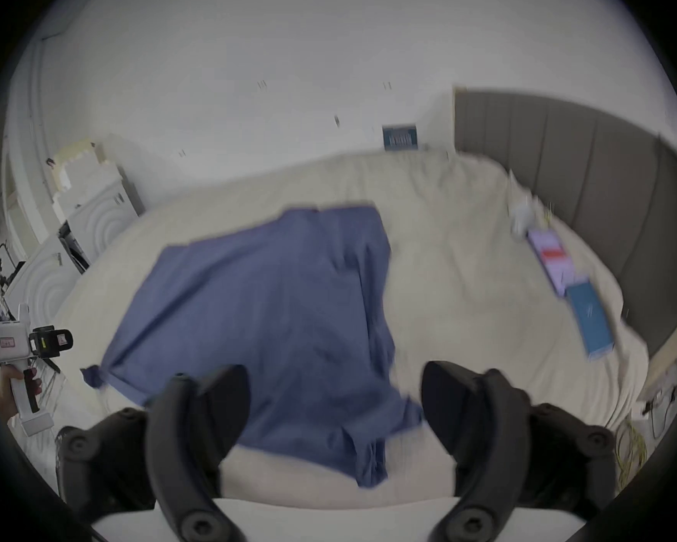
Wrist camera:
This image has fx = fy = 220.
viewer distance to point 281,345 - 27.5cm
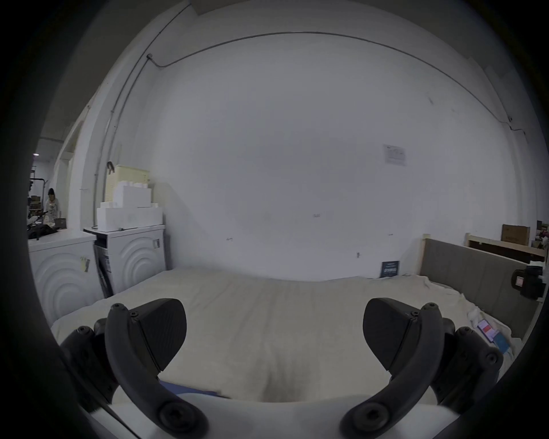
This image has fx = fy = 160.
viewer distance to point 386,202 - 103.9cm
